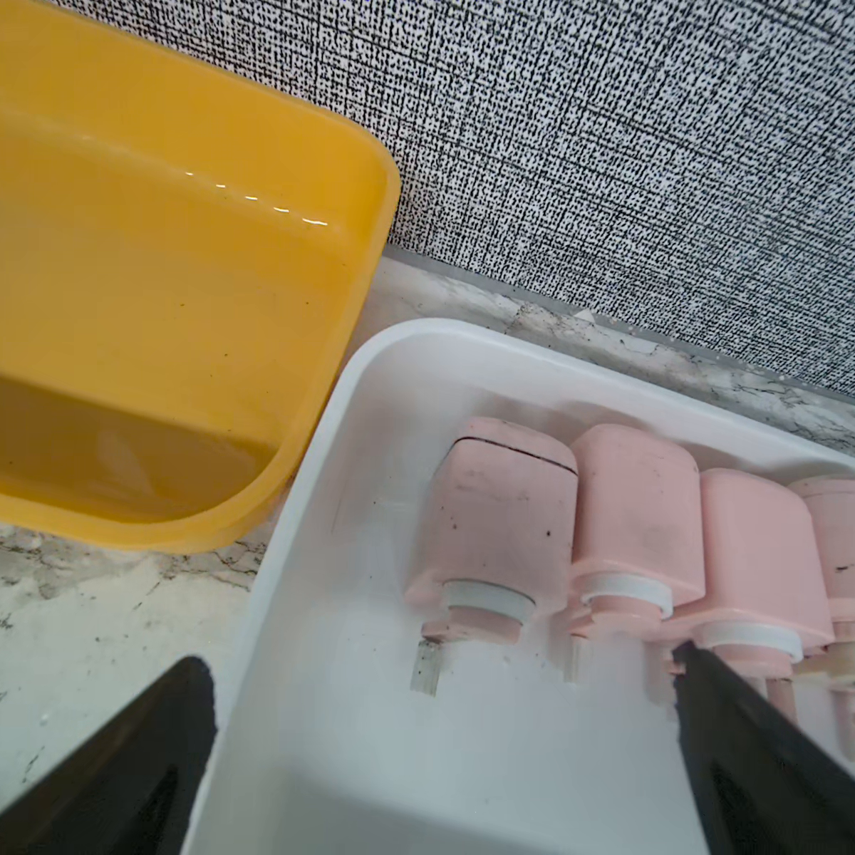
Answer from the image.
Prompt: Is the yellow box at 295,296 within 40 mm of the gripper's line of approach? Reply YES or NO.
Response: NO

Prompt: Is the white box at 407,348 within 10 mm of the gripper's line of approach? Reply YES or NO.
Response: NO

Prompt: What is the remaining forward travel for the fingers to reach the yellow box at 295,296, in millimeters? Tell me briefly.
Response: 246 mm or so.

